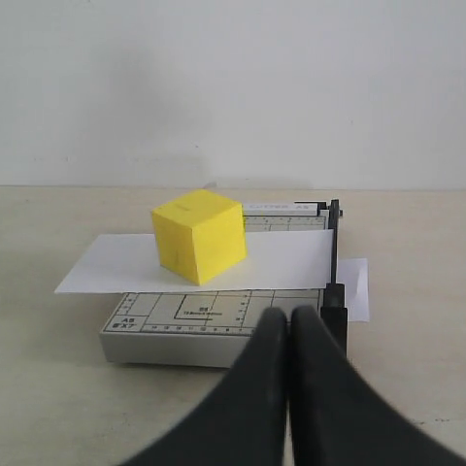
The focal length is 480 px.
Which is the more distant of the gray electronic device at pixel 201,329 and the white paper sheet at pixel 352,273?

white paper sheet

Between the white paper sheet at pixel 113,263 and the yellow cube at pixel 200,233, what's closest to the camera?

yellow cube

